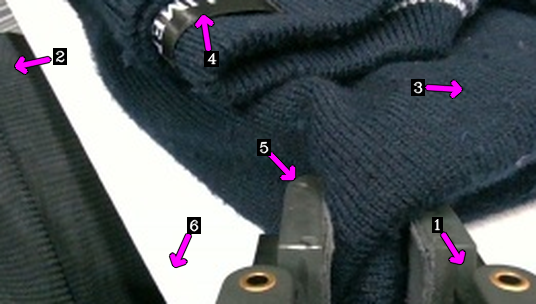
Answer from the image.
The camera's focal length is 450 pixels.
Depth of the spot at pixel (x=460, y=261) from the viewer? 6.9 centimeters
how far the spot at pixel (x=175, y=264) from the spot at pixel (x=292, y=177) 5.8 centimeters
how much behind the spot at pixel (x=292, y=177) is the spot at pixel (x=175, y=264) 3.6 centimeters
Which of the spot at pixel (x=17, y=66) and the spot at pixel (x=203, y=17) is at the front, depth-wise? The spot at pixel (x=203, y=17)
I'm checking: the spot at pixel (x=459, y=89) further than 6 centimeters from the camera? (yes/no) Yes
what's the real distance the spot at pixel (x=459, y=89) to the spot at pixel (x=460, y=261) 4.1 centimeters
